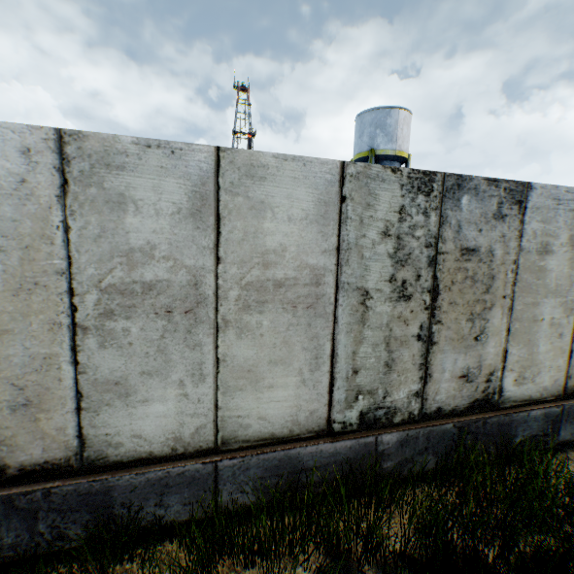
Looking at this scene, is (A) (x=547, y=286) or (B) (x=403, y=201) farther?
(A) (x=547, y=286)

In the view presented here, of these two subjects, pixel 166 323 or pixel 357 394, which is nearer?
pixel 166 323

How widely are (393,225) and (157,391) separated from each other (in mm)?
2903

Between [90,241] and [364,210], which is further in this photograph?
[364,210]

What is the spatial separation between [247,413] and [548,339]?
417 centimetres

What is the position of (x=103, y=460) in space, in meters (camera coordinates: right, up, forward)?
(-1.68, -1.59, 2.84)

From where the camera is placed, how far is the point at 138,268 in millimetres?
2682

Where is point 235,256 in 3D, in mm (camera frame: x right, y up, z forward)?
(-486, 285, 2912)

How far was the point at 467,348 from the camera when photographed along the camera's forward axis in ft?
12.8

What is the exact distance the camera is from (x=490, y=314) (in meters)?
3.94

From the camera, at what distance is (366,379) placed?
3544 mm

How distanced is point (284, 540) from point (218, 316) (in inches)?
88.2

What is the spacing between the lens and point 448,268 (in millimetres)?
3647

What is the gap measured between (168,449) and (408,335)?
2807mm

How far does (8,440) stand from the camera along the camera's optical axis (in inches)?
102

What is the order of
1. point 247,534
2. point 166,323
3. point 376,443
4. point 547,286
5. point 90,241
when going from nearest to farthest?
point 90,241, point 166,323, point 247,534, point 376,443, point 547,286

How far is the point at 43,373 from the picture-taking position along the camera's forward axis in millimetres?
2590

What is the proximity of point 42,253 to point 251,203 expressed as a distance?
1.76m

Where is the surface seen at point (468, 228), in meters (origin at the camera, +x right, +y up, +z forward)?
(2.12, 0.68, 3.65)

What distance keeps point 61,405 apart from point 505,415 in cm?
517

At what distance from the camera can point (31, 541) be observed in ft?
8.93

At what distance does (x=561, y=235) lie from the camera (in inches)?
161

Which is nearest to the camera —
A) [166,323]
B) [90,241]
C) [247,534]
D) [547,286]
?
[90,241]
